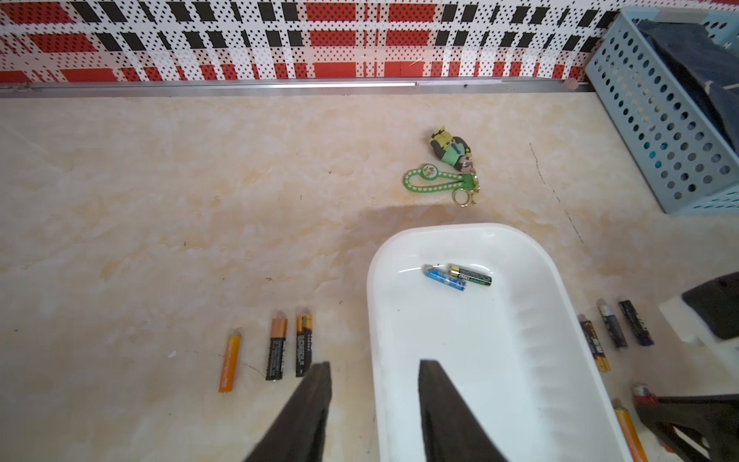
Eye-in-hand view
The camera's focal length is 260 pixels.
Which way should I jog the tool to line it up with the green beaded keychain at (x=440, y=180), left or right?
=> Right
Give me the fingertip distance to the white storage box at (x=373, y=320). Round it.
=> 12 centimetres
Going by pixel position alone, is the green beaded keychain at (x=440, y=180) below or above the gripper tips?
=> Above
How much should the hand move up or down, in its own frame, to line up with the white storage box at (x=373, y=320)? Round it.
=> 7 centimetres down
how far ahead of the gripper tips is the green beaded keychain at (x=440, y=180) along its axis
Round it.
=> 26 centimetres
